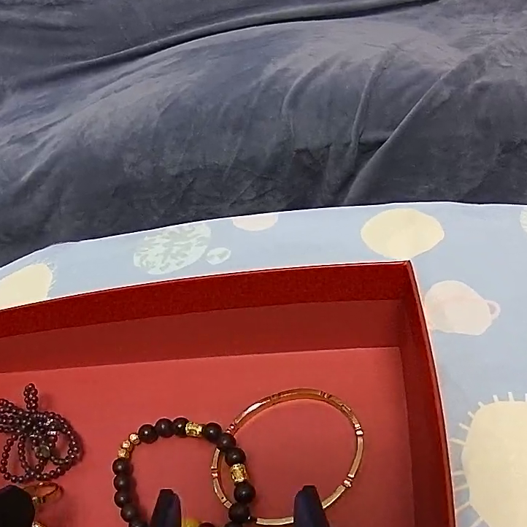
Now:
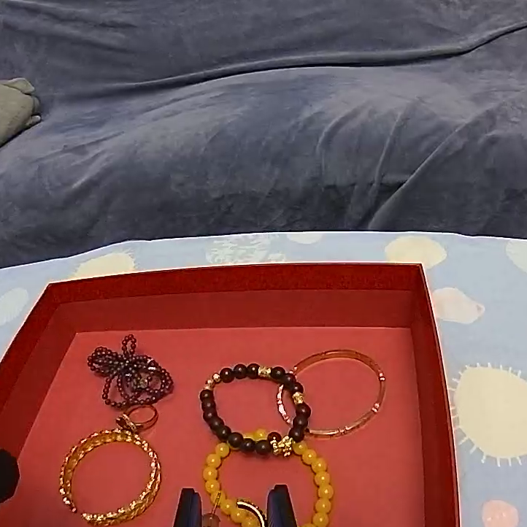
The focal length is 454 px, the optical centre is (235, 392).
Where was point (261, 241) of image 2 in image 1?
[200, 233]
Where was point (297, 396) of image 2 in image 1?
[236, 470]
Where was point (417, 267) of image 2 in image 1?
[404, 265]
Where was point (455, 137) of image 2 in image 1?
[441, 85]
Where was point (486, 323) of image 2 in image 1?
[503, 332]
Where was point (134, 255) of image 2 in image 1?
[53, 265]
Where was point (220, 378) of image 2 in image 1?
[140, 439]
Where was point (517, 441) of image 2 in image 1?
out of view
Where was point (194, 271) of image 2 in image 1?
[92, 296]
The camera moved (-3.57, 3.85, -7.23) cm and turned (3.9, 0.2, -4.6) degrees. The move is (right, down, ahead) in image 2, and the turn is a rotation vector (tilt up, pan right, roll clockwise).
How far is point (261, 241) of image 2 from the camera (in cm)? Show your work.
In image 1: (200, 233)
Lens distortion: too large to triangulate
Estimated depth ≈ 34.7 cm
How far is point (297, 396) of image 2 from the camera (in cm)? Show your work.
In image 1: (236, 470)
Lens distortion: small
Corrected for the turn = (236, 470) rotated by (-3.9, -0.2, 4.6) degrees = (227, 502)
Parallax in y = 502 − 396 = 106 px
Pixels from centre = 502 − 392 = 110 px
Depth = (focal length × move down − pixels from centre × move ahead) / parallax = (454 × 3.85 − 110 × (-7.23)) / 106 = (1747.9 − (-795.3)) / 106 = 2543.2 / 106 = 24.0 cm
